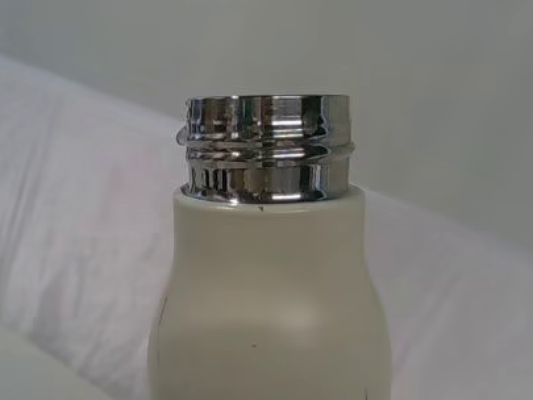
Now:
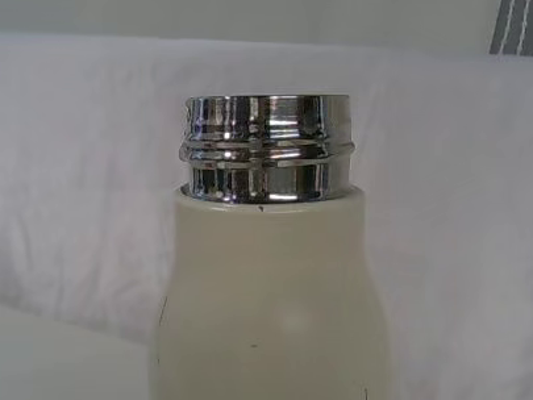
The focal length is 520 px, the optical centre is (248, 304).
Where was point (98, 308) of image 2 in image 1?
[127, 375]
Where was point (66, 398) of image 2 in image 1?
out of view
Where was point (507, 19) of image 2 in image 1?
out of view
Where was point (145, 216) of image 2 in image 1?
hidden
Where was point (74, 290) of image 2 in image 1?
[110, 350]
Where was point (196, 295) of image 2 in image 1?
moved
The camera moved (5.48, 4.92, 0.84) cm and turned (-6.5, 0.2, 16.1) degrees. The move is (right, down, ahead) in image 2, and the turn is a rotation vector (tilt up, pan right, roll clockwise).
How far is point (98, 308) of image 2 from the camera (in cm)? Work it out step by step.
Same point in image 1: (127, 375)
Lens distortion: small
Corrected for the turn = (127, 375) rotated by (6.5, -0.2, -16.1) degrees = (143, 347)
Shift in x = 143 - 98 = 45 px
Pixels from centre = 143 - 248 = -105 px
Depth = (focal length × move right - pixels from centre × move ahead) / shift = (520 × 5.48 - (-105) × 0.84) / 45 = (2849.6 - (-88.2)) / 45 = 2937.8 / 45 = 65.3 cm
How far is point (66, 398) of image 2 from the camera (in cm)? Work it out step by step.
Same point in image 1: out of view, so can't triangulate
Depth by eye ≈ 44.3 cm
